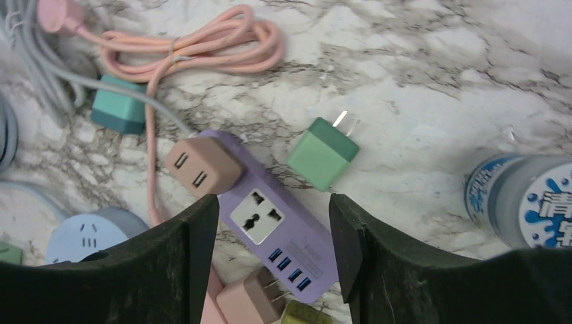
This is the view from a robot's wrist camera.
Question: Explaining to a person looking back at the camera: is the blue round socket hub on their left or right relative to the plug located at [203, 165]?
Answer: Right

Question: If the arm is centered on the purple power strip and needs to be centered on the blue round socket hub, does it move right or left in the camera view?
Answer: Left

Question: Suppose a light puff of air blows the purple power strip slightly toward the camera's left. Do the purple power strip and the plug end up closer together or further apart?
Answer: Closer together

